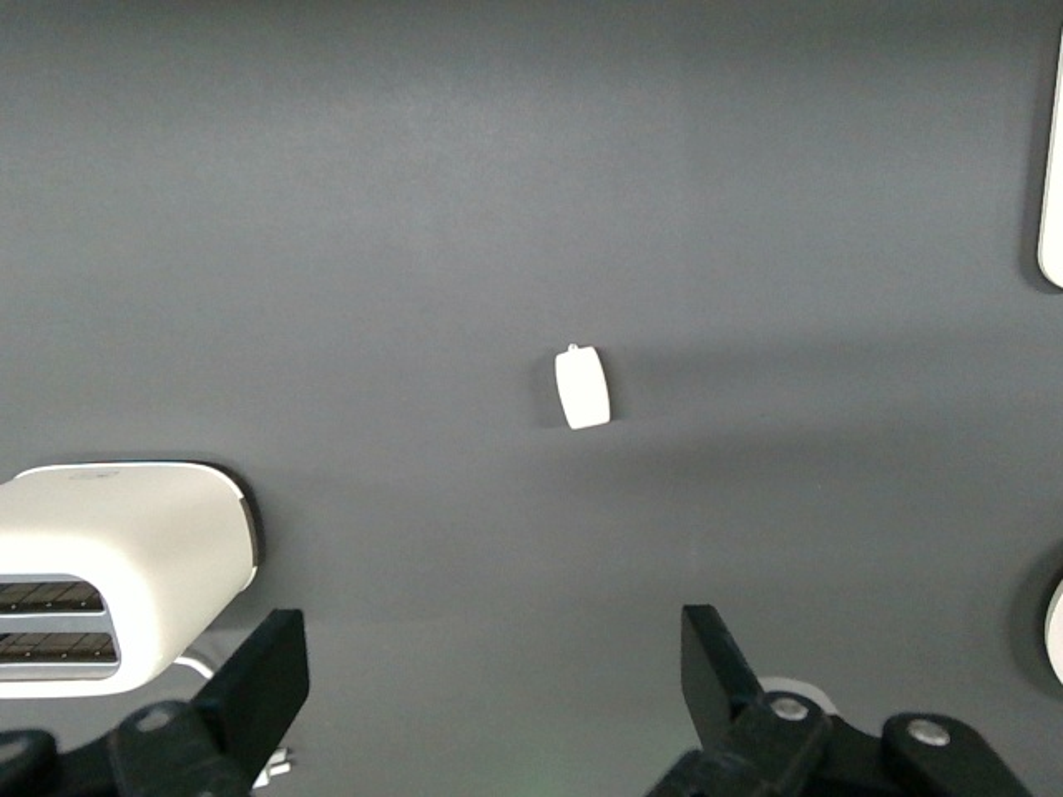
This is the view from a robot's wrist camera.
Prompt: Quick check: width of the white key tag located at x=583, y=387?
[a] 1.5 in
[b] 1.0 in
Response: a

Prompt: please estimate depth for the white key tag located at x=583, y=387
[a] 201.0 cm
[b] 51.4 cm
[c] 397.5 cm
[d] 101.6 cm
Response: b

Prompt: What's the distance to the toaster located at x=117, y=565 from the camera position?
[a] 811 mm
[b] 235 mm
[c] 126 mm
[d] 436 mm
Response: d

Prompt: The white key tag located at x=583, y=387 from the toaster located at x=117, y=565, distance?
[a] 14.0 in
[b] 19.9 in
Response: a

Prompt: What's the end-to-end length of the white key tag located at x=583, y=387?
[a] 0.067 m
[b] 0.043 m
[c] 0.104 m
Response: a

